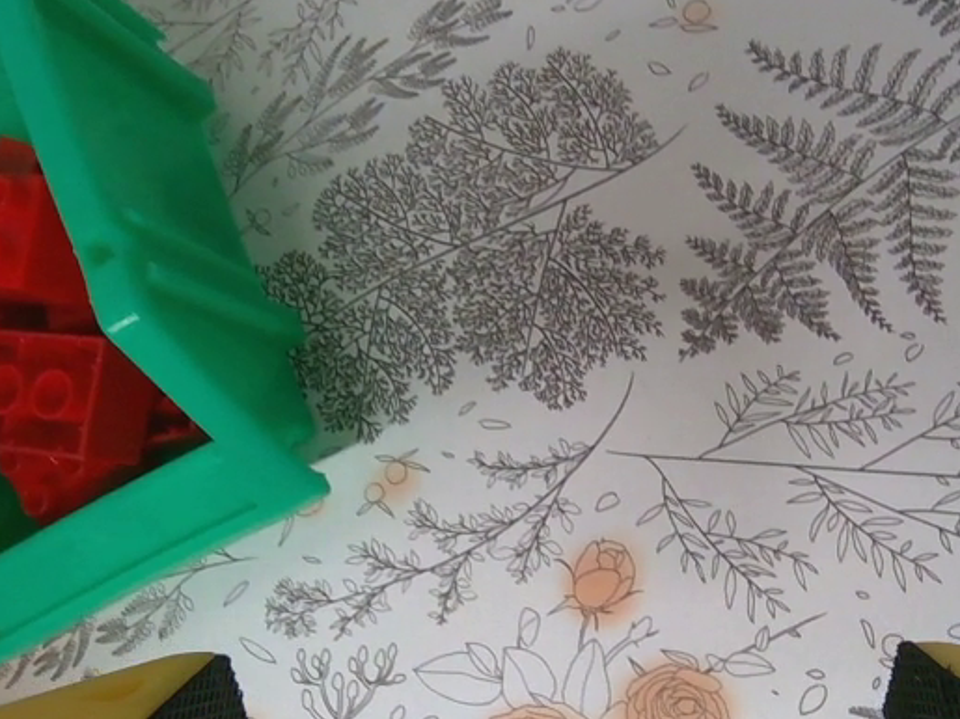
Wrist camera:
the green container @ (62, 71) distance (gripper tips):
17.9 centimetres
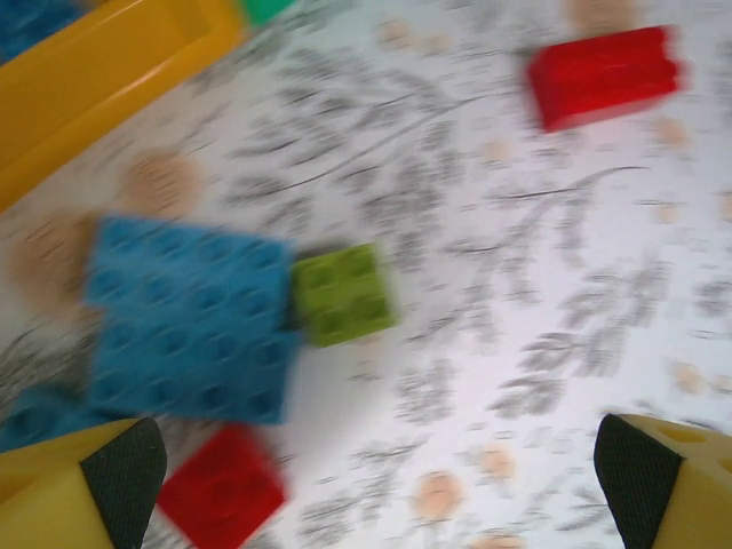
the lime brick @ (341, 296) distance (gripper tips):
7.0 centimetres
